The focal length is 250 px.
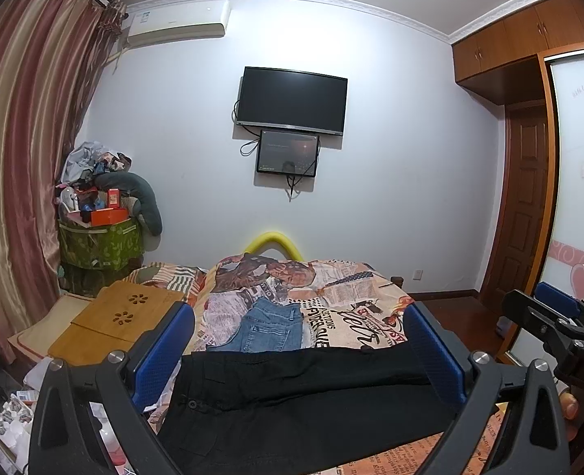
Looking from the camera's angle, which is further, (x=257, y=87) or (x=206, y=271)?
(x=257, y=87)

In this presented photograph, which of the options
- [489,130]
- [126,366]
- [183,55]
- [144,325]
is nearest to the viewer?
[126,366]

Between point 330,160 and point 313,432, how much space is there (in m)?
1.60

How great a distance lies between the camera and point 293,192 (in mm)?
1696

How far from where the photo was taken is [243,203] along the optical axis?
66.27 inches

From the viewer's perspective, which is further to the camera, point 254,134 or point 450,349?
point 254,134

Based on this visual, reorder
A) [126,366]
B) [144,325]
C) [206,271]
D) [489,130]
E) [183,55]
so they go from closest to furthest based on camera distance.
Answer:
[126,366]
[144,325]
[206,271]
[183,55]
[489,130]

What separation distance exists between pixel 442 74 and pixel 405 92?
490mm

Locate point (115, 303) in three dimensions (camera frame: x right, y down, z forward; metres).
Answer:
(-0.627, 0.237, 0.705)

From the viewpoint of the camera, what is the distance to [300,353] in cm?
54.9

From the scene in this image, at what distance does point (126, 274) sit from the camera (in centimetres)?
138.6

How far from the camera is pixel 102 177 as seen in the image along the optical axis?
1.30m

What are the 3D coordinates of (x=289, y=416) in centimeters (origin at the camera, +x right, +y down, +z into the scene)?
(-0.7, 30.7, 35.2)

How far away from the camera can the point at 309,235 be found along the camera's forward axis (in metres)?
1.78

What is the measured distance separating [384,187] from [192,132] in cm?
143.8

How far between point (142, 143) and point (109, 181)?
387mm

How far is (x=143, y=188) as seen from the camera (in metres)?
1.42

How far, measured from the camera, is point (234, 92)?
1.48 metres

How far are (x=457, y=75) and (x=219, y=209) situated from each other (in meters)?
2.29

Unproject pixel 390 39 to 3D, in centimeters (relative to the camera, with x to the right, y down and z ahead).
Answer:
(77.3, -157.4, 142.3)

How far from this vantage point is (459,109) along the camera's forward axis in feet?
5.27

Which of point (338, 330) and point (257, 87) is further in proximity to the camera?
point (257, 87)

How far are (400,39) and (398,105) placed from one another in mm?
642
